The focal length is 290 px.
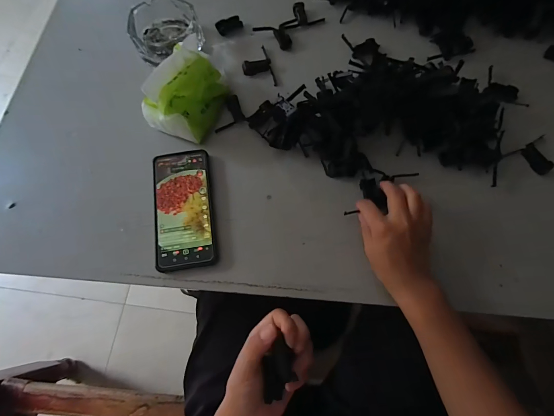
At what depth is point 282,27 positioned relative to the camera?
1.711 ft

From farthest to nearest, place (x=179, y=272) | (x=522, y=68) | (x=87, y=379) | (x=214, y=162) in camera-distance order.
1. (x=87, y=379)
2. (x=522, y=68)
3. (x=214, y=162)
4. (x=179, y=272)

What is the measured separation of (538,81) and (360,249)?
1.424 feet

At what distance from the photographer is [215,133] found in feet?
1.492

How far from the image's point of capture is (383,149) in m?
0.446

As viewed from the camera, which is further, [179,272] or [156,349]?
[156,349]

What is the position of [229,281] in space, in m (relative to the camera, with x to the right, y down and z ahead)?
(-0.062, 0.096, 0.382)

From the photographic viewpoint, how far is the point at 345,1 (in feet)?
1.808

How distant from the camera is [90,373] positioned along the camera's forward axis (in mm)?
850

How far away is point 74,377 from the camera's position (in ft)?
2.696

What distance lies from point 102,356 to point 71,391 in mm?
383

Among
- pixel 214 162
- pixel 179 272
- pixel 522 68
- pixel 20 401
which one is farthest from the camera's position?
pixel 20 401

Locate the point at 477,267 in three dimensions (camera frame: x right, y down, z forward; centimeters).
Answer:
(27.6, 8.1, 39.8)

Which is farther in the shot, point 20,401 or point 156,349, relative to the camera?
point 156,349

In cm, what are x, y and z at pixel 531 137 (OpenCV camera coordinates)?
(39.6, -11.0, 45.1)

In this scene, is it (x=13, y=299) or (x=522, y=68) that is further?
(x=13, y=299)

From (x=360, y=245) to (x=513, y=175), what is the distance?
0.261 metres

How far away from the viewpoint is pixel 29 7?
5.106 feet

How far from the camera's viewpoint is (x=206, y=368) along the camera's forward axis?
450mm

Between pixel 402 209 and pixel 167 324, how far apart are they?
31.67 inches

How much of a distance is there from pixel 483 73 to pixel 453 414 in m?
0.512

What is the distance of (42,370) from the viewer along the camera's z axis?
0.742 m

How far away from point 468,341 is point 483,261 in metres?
0.136
